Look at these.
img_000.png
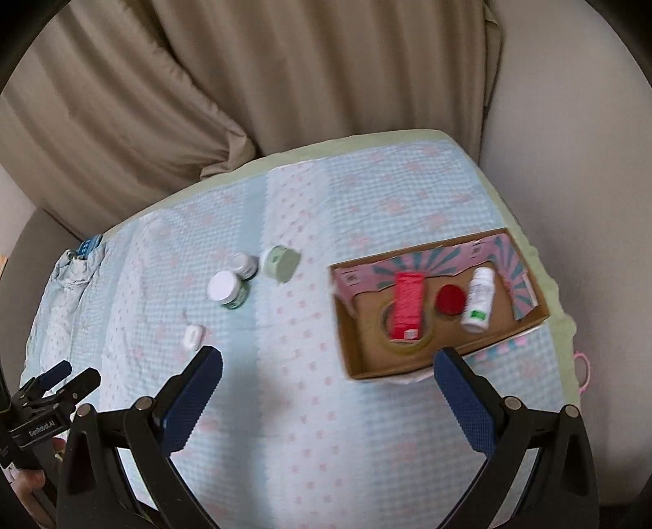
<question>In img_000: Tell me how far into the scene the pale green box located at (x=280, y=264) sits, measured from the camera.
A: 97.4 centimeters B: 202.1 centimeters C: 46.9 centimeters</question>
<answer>C</answer>
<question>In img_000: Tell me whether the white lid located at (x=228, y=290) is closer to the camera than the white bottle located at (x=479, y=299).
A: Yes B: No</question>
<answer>B</answer>
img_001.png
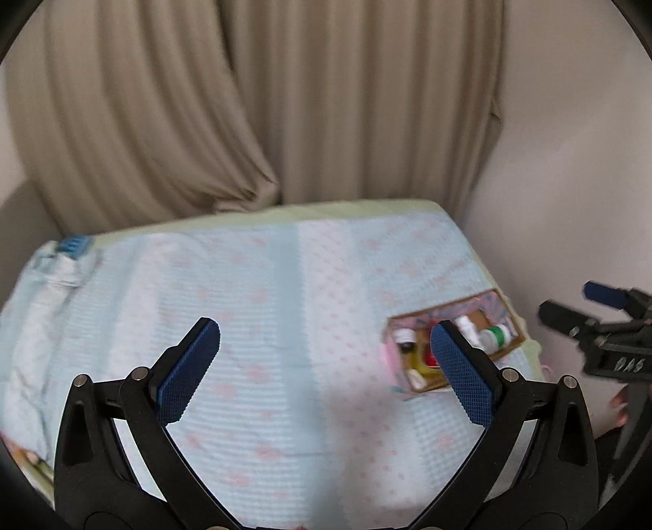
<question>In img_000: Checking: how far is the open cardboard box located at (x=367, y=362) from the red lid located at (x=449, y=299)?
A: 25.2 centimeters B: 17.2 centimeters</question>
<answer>B</answer>
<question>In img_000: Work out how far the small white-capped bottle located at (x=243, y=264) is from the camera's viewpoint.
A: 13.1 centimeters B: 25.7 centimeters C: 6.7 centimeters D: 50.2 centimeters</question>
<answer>D</answer>
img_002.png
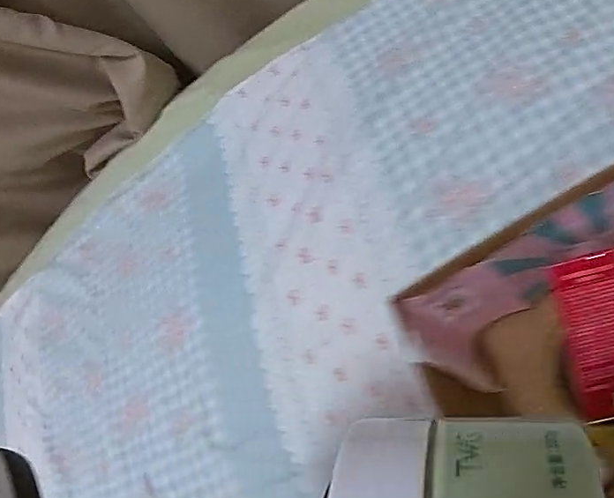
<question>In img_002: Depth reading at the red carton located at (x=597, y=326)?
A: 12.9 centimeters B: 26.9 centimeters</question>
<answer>B</answer>
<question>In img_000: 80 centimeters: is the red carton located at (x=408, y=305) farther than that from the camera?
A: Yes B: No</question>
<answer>B</answer>
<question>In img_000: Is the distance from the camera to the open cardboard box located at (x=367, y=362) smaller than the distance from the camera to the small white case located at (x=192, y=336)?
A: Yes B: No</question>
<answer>A</answer>
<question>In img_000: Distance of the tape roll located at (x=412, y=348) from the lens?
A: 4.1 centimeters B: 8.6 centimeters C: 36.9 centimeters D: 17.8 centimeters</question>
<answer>C</answer>
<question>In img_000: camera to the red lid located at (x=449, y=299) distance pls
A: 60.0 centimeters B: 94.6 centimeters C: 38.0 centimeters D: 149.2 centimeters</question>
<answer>C</answer>
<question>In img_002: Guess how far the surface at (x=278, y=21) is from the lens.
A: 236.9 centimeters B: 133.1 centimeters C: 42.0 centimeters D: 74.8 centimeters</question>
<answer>D</answer>
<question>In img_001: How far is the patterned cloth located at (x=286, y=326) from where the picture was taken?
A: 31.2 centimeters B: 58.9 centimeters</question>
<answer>B</answer>
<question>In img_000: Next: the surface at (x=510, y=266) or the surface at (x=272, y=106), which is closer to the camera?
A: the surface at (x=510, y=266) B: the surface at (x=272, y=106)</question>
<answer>A</answer>
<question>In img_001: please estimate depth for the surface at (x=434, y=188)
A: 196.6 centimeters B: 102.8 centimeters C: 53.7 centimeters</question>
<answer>B</answer>
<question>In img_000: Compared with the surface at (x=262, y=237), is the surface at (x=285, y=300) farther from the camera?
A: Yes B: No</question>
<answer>B</answer>
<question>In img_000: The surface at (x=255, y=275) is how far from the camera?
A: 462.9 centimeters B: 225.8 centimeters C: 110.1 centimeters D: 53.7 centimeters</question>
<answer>D</answer>
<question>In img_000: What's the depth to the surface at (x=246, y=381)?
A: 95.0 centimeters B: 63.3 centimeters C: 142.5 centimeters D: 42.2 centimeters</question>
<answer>D</answer>
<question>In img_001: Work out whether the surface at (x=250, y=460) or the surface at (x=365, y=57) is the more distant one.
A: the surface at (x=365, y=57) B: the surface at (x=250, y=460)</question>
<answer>A</answer>
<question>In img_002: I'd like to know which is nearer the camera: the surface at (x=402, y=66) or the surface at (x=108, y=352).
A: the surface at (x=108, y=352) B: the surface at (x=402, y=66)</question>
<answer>B</answer>
